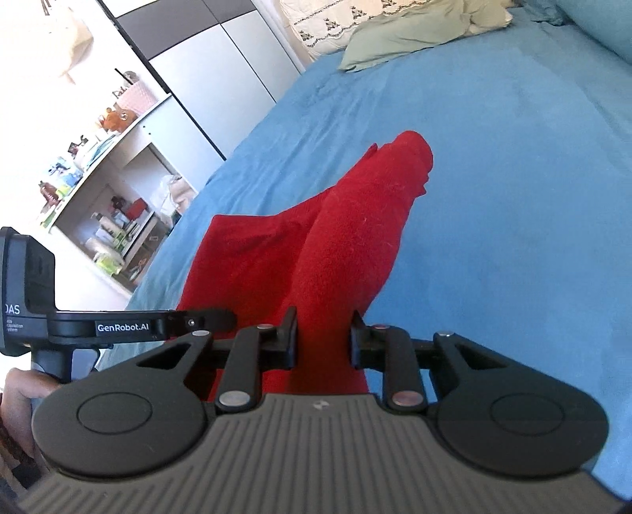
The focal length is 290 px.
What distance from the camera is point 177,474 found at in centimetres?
3.7

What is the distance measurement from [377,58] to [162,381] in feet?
3.479

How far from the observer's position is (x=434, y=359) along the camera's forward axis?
85 mm

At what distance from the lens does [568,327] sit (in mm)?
182

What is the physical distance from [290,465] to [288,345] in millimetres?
55

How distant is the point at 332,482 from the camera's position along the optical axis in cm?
3.9

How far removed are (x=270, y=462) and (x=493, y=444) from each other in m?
0.042

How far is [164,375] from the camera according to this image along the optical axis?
2.48 inches

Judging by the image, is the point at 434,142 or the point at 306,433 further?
the point at 434,142

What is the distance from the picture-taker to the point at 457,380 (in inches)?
2.53

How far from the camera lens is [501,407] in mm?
51

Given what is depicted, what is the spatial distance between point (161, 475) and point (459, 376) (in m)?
0.069

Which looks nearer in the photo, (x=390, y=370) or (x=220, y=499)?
(x=220, y=499)

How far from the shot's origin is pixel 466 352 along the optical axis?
0.080 m

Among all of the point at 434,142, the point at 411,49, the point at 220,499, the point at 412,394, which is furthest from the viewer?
the point at 411,49

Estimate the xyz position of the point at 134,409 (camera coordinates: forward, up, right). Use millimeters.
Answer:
(49, -33, -41)

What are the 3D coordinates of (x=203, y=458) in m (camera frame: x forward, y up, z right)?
(0.042, -0.036, -0.022)

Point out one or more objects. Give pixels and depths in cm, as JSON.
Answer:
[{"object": "bedspread", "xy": [514, 198], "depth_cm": 28.8}]
